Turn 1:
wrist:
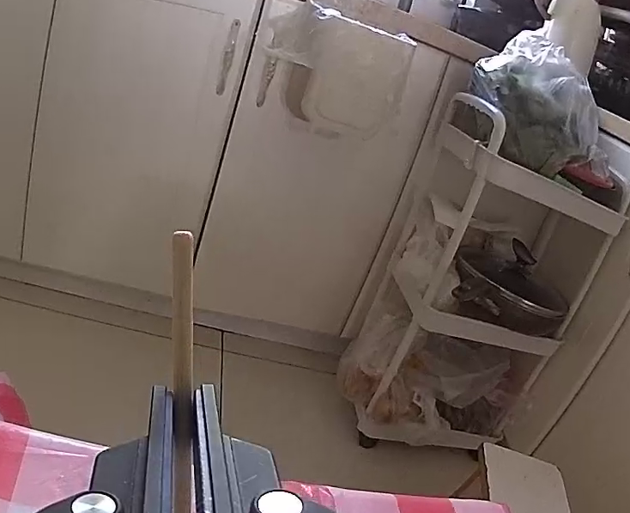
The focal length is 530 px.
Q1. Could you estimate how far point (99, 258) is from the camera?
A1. 40.9 inches

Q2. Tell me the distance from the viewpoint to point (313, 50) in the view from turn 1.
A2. 31.9 inches

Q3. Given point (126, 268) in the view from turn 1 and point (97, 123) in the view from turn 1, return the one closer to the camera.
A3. Point (97, 123) in the view from turn 1

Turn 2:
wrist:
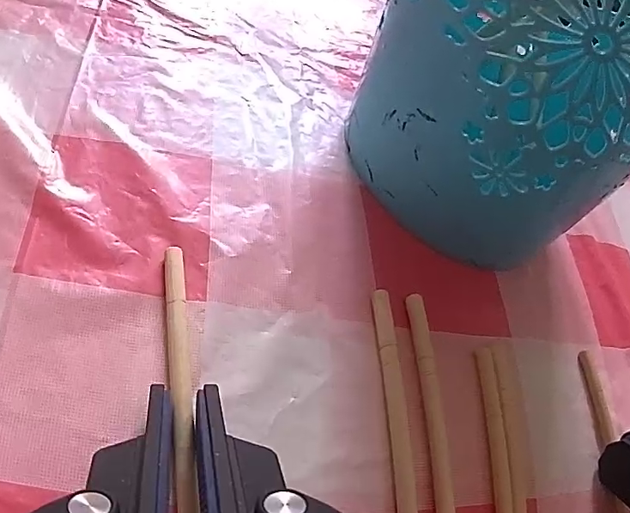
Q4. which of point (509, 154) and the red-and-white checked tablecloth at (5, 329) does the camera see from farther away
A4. Point (509, 154)

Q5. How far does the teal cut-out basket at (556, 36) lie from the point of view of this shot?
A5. 4.6 inches

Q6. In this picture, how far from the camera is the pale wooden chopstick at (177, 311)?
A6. 5.5 inches

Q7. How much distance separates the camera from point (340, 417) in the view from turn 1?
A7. 43.3 inches

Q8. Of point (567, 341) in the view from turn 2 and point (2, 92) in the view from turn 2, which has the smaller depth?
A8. Point (2, 92) in the view from turn 2

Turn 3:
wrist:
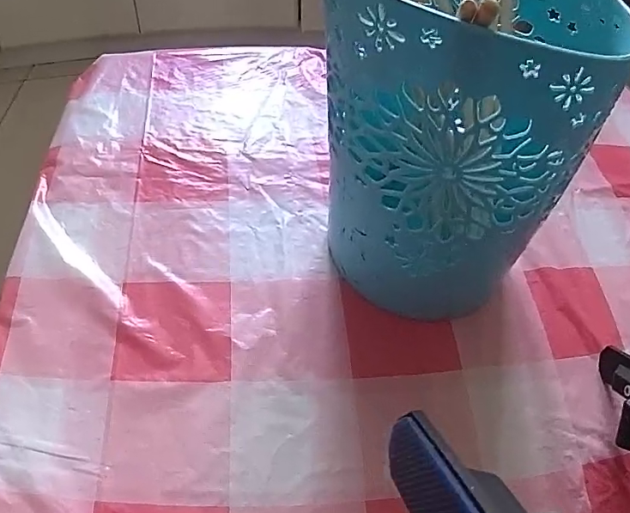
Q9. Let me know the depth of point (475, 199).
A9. 7.5 inches

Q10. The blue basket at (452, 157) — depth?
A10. 7.0 inches

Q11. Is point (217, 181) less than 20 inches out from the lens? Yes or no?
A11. Yes

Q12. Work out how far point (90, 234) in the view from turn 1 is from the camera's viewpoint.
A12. 40.2 inches

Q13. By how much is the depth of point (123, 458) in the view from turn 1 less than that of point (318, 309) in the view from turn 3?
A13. 6.7 inches

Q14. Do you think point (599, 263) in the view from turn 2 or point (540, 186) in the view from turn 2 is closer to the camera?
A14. Point (540, 186) in the view from turn 2

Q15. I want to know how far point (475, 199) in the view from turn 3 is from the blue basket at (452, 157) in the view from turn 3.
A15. 0.9 inches

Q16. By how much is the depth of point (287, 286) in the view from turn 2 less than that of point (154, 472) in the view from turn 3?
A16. 1.5 inches

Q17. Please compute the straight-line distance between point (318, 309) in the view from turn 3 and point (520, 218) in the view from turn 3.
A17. 4.3 inches

